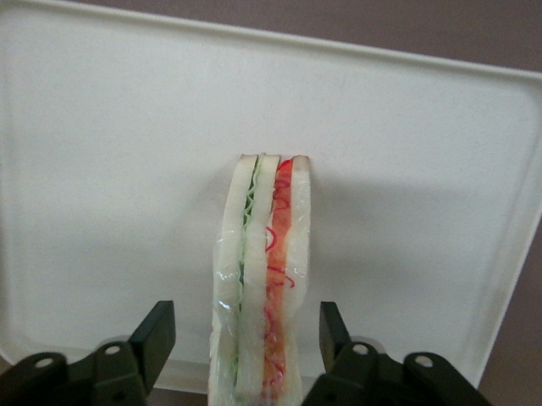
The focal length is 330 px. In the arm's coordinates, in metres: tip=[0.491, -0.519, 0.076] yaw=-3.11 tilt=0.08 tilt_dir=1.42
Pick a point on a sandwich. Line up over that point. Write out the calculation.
Sandwich: at (263, 280)
Going straight down, the gripper lands at: (248, 312)
Gap right in the picture ≈ 0.008 m
Gap up in the picture ≈ 0.018 m
Picture right, in the arm's axes = (cos(yaw), sin(yaw)) = (cos(-3.11), sin(-3.11)) = (-1.000, -0.032)
Picture up, in the arm's axes = (-sin(yaw), cos(yaw)) = (0.032, -1.000)
Move = gap right * picture right + gap up * picture up = 0.008 * (-1.000, -0.032) + 0.018 * (0.032, -1.000) = (-0.007, -0.018) m
Goal = tip + move = (0.491, -0.519) + (-0.007, -0.018) = (0.484, -0.537) m
Distance to move = sqrt((-0.007)^2 + (-0.018)^2) = 0.019 m
Lined up before moving (within 0.02 m)? 0.019 < 0.02, so yes
